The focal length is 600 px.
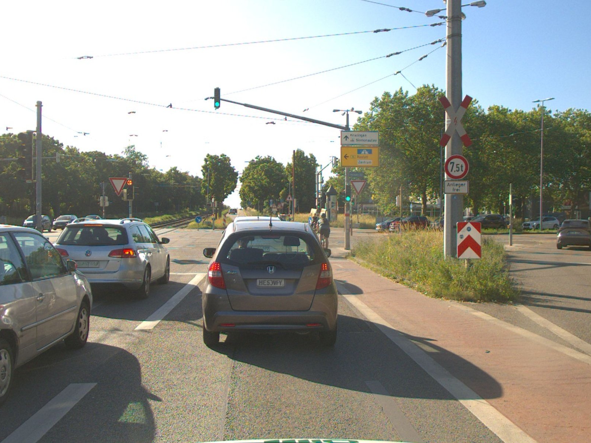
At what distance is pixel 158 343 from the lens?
24.2 ft

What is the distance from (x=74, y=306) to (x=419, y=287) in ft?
29.0

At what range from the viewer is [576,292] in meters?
13.7

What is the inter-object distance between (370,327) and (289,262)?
1.54 metres

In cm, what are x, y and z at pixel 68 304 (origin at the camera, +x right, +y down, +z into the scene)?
(-248, 86, 647)

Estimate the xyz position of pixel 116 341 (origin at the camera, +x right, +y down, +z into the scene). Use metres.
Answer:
(-2.28, 1.46, 7.54)

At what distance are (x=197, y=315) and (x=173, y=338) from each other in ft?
5.99

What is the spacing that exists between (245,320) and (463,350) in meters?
2.67

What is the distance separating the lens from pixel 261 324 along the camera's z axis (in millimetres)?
6674

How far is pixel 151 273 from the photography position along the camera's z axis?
11867 mm

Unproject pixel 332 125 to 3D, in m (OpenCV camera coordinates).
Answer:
(1.85, -4.56, 29.76)

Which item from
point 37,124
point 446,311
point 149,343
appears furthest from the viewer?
point 37,124

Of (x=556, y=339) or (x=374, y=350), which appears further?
(x=556, y=339)

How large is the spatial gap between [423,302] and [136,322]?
5.57 meters

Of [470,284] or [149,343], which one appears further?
[470,284]

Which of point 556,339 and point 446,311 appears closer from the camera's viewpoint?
point 556,339

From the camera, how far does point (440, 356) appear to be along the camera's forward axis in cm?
692

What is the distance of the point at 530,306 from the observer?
11429mm

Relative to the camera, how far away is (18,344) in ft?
16.6

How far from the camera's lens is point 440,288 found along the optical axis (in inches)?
499

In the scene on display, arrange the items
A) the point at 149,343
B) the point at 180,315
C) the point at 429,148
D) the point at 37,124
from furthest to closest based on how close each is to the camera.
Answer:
the point at 429,148 → the point at 37,124 → the point at 180,315 → the point at 149,343

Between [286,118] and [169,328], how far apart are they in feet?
57.5

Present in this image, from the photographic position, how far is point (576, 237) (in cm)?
3239
